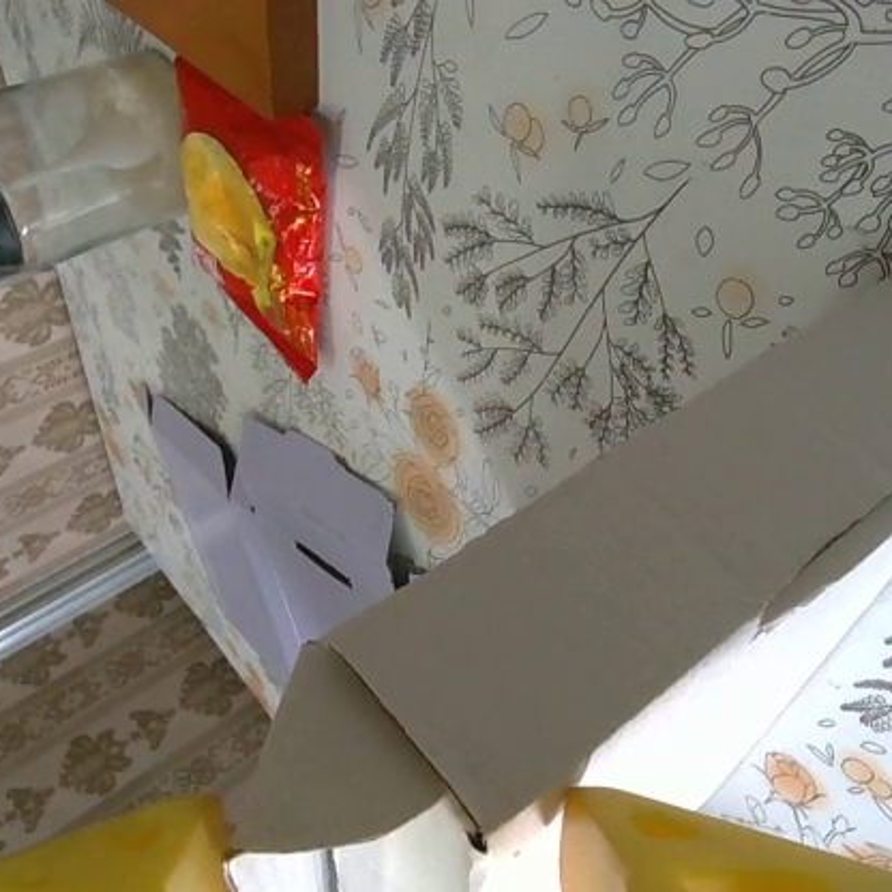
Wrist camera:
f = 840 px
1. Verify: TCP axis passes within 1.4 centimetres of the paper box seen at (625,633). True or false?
False
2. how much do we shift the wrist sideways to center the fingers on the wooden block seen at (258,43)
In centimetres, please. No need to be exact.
4 left
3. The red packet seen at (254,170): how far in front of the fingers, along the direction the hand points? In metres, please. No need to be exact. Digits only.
0.23
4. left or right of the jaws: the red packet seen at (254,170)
left
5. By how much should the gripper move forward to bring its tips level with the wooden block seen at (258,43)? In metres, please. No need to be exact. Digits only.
0.21
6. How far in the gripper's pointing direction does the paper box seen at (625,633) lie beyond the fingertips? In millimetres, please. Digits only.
15
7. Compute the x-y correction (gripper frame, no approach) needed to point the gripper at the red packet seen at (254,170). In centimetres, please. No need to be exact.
4 left / 6 up
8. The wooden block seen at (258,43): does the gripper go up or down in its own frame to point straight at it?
up
